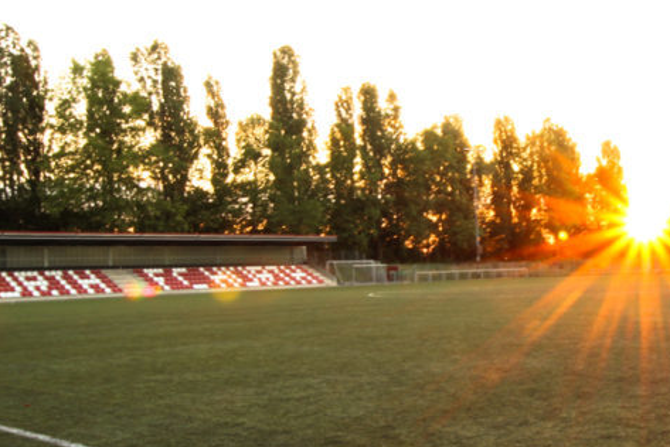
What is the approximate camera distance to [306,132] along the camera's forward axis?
197 feet

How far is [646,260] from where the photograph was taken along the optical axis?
217ft

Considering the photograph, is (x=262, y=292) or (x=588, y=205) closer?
(x=262, y=292)

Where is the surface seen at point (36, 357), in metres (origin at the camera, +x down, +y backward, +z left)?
(1.91, -11.44, 4.18)

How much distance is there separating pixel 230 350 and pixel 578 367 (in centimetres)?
522

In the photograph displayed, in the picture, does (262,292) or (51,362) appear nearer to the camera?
(51,362)

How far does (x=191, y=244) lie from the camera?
4634cm

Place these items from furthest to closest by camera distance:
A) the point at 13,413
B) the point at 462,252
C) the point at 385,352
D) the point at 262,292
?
the point at 462,252
the point at 262,292
the point at 385,352
the point at 13,413

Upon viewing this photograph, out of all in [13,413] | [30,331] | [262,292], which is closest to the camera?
[13,413]

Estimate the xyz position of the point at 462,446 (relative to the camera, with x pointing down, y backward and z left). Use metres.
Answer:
(1.42, -4.84, -0.81)

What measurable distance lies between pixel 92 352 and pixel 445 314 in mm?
7982

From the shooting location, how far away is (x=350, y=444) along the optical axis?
198 inches

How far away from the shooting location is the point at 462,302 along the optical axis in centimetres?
2220

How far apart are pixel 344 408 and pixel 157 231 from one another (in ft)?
152

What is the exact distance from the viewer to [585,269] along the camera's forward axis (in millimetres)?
60315

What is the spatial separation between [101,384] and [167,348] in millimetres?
3434

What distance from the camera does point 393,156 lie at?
6280 centimetres

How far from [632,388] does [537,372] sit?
132cm

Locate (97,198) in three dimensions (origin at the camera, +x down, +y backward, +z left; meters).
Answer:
(-1.38, -49.79, 14.33)

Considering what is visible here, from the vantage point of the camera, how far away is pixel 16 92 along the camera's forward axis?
163 feet

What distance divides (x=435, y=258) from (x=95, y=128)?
91.2 feet

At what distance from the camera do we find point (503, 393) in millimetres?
6681

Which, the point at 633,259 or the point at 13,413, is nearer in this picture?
the point at 13,413
